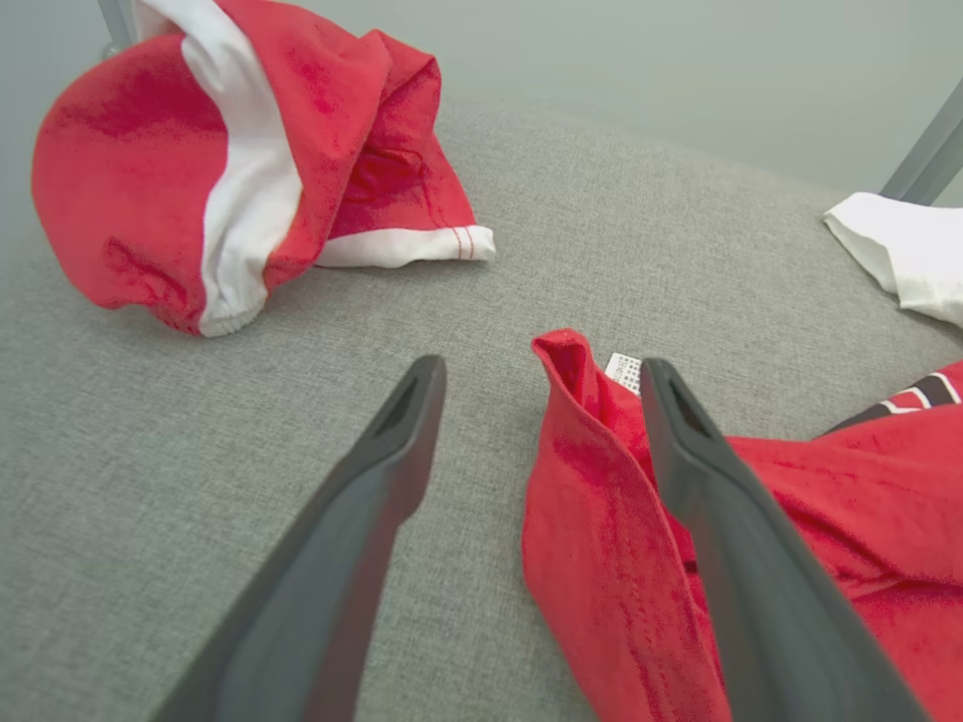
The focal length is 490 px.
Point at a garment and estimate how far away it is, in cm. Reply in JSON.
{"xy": [239, 161], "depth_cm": 16.6}
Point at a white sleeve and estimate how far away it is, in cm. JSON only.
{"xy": [930, 252], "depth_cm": 26.1}
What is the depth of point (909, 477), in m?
0.141
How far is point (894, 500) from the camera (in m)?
0.139
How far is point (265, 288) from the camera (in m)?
0.174
